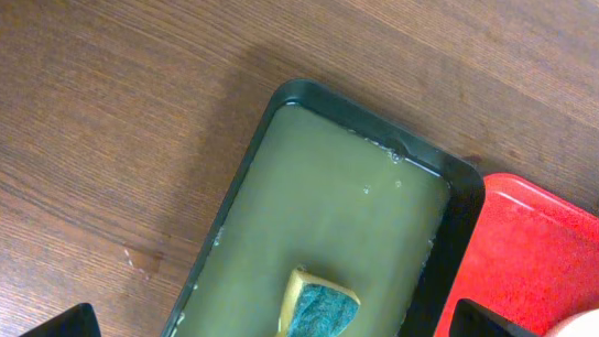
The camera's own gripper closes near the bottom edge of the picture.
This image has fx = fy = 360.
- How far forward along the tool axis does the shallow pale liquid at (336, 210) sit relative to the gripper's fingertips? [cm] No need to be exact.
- 20cm
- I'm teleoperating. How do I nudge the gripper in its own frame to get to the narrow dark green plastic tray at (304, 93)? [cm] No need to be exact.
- right by 2cm, up by 2cm, forward by 22cm
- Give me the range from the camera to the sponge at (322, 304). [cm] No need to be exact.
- 27cm
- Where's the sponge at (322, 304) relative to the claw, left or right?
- right
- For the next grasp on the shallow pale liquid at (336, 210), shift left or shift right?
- right
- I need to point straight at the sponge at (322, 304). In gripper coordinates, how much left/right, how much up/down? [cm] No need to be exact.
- right by 3cm, down by 12cm
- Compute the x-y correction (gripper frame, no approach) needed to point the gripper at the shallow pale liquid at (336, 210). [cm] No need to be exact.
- right by 5cm, down by 8cm
